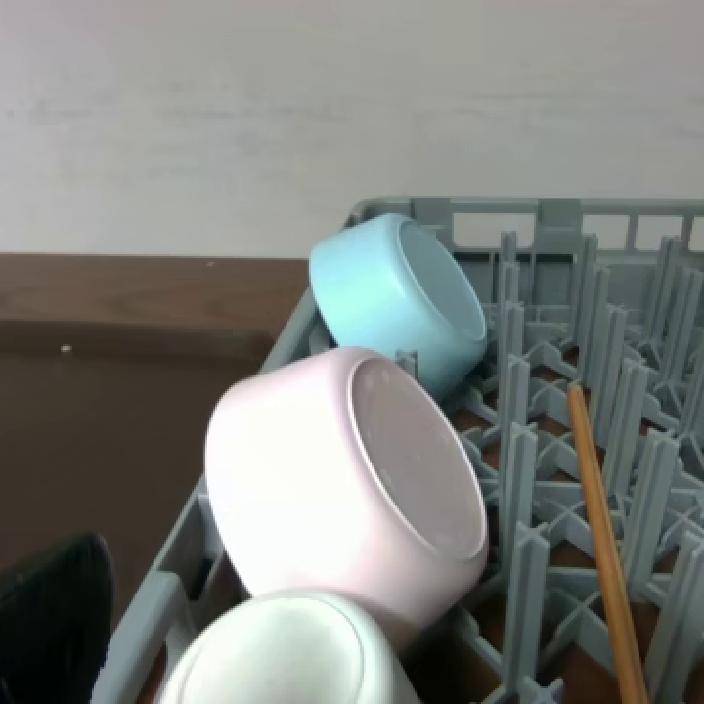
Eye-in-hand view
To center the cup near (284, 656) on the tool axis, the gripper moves three centimetres left and six centimetres down.
